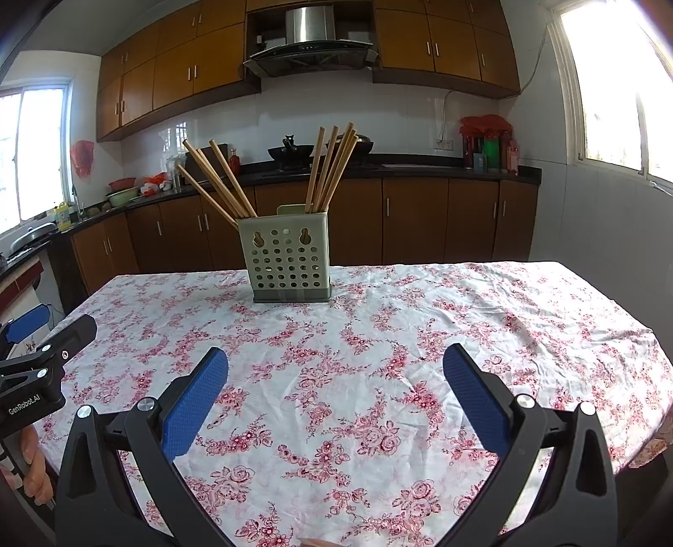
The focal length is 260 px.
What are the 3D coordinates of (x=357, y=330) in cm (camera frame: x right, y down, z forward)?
(2.9, 7.5, 34.0)

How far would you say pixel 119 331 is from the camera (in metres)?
0.33

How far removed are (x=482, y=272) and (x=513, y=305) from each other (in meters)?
0.13

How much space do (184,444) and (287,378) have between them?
0.21 metres

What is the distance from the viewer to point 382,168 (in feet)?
4.86

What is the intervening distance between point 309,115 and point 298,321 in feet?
6.22

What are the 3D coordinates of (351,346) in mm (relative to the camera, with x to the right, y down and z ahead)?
(18, 89, 310)

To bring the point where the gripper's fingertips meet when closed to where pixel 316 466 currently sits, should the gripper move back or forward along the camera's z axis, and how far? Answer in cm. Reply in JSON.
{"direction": "forward", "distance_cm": 4.0}

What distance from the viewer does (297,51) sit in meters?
1.18

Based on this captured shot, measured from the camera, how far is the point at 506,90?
50.28 inches

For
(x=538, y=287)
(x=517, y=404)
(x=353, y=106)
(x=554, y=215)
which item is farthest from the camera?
(x=353, y=106)

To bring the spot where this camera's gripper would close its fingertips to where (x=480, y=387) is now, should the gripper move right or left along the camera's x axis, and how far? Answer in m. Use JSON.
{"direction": "right", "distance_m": 0.050}

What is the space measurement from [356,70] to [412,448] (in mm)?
2236

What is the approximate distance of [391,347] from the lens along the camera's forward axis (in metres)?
0.30

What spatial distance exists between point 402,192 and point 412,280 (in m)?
1.12

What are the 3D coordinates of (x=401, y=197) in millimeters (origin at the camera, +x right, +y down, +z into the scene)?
(382, -445, 1448)

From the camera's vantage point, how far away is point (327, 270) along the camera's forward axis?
39.0 centimetres

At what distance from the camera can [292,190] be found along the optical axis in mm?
1445

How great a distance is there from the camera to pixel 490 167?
1.62 m

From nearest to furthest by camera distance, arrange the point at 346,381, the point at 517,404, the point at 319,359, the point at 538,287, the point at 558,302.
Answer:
the point at 517,404 → the point at 346,381 → the point at 319,359 → the point at 558,302 → the point at 538,287

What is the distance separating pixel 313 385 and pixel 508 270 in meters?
0.48

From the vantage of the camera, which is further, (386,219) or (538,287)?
(386,219)

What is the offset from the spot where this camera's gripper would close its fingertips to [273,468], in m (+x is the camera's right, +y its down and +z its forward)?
(-0.053, 0.125, 0.037)

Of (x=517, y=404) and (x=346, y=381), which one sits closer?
(x=517, y=404)

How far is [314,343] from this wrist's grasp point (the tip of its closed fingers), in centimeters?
19.6

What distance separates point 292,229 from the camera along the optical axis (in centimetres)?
35.8
